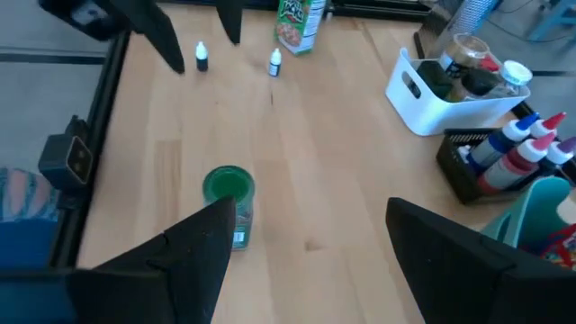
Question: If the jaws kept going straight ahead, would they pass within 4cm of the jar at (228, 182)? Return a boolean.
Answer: false

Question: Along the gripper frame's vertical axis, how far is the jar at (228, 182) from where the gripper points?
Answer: down 5.1cm

